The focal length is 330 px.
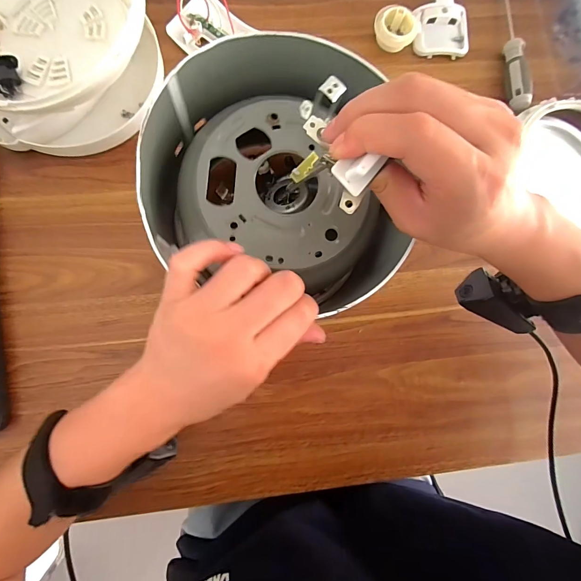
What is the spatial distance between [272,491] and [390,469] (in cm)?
13.0

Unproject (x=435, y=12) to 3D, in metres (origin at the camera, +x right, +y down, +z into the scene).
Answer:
(0.187, -0.359, 0.420)

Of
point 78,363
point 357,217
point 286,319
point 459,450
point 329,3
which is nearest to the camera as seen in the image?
point 286,319

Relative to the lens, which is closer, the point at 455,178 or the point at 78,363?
the point at 455,178

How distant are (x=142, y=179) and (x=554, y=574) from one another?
0.376 meters

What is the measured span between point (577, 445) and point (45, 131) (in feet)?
2.364

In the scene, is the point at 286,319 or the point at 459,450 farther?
the point at 459,450

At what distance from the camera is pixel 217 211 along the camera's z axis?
0.794 ft

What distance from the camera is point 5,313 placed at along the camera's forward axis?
34.4 cm

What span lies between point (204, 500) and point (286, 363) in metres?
0.162

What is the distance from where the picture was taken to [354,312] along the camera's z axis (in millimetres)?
382

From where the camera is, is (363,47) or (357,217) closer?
(357,217)

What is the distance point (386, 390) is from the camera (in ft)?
1.238

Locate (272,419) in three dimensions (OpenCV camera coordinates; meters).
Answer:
(-0.020, 0.140, 0.365)

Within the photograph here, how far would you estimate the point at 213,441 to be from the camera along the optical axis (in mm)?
357

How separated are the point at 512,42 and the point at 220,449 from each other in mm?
617

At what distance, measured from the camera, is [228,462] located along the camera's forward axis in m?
0.356

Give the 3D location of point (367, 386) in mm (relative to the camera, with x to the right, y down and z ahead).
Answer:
(86, 107, 377)

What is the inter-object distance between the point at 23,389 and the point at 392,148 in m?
0.412

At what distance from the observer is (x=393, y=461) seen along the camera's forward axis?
1.218 feet

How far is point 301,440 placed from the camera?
1.190 feet

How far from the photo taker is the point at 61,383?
343 mm

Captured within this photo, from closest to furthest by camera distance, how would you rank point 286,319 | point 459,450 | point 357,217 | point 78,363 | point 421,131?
point 421,131 → point 286,319 → point 357,217 → point 78,363 → point 459,450
